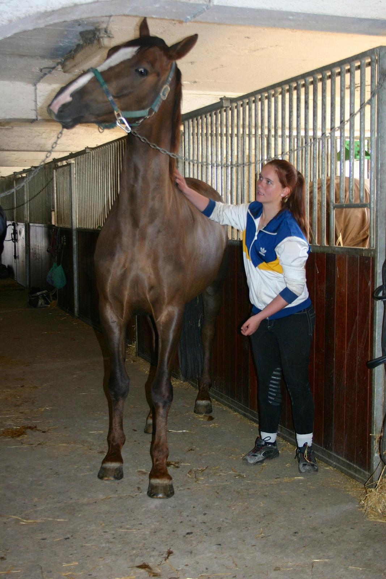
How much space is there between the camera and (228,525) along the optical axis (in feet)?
7.36

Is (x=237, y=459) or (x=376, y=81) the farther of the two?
(x=237, y=459)

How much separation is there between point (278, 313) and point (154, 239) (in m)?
0.71

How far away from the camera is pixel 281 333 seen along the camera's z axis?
106 inches

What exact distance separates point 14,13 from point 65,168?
19.3ft

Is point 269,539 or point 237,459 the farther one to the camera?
point 237,459

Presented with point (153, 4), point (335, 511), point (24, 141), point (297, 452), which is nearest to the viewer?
point (153, 4)

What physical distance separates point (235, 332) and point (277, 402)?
0.91 meters

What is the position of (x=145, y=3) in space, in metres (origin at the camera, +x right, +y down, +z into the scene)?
(-0.17, -1.04, 1.98)

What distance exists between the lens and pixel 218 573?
1918 mm

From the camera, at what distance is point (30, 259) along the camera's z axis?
10250mm

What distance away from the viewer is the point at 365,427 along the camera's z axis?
8.35 feet

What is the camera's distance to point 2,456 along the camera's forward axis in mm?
2947

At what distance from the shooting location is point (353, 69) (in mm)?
2508

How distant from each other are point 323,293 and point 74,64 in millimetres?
2619

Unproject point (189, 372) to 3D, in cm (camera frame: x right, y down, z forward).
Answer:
(-2, 63, 420)

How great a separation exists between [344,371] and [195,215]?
1270 mm

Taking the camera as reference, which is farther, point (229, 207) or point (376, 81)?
point (229, 207)

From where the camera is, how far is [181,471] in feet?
9.12

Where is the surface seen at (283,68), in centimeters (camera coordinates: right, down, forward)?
(77, -187, 463)

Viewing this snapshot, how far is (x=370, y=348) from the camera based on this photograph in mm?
2496

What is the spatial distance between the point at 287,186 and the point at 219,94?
349cm

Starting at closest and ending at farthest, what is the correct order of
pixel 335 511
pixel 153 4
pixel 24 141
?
pixel 153 4 < pixel 335 511 < pixel 24 141
